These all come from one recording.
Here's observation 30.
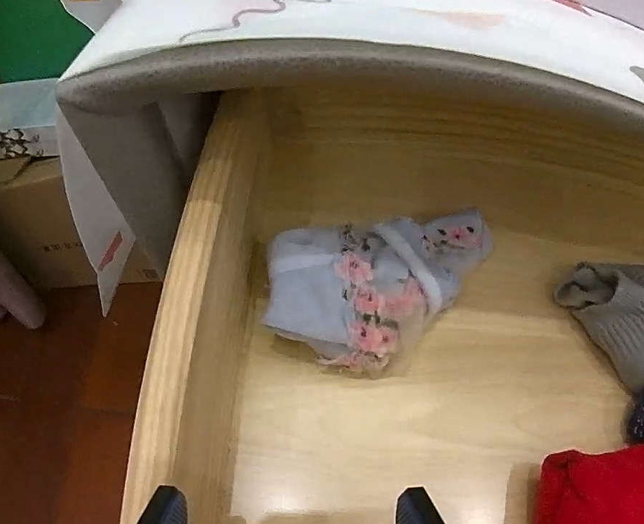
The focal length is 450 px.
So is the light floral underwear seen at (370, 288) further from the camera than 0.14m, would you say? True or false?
true

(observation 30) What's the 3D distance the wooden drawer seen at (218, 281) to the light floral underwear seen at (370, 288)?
0.063m

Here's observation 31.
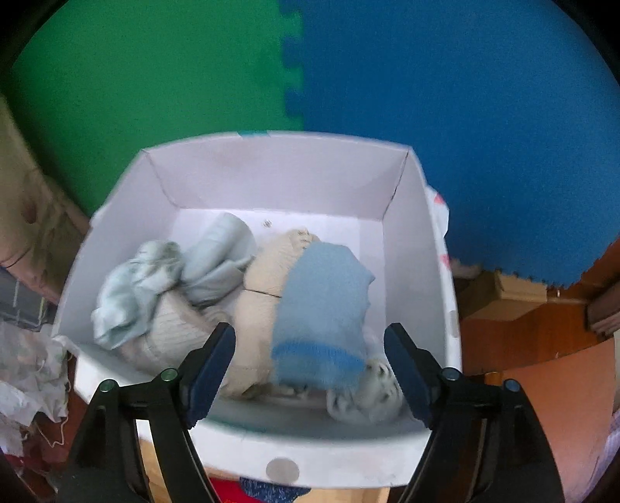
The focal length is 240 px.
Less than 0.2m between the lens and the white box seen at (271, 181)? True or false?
false

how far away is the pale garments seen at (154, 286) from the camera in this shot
0.152m

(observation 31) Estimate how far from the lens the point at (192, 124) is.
0.285m

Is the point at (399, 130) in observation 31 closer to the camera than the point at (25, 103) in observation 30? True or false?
true

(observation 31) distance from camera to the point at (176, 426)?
0.048m

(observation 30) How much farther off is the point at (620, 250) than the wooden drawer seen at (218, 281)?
0.085m

